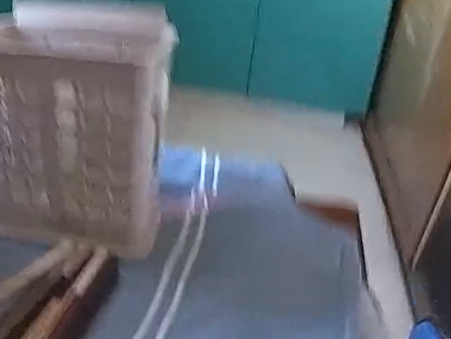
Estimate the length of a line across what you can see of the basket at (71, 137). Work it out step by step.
Physical size: about 18.4 cm
Edge pixels: (48, 241), (69, 0)
Apparent size = sqrt((69 - 48)^2 + (241 - 0)^2) = 242 px
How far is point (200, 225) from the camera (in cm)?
39.0
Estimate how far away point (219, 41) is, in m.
1.59
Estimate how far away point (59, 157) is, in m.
0.33
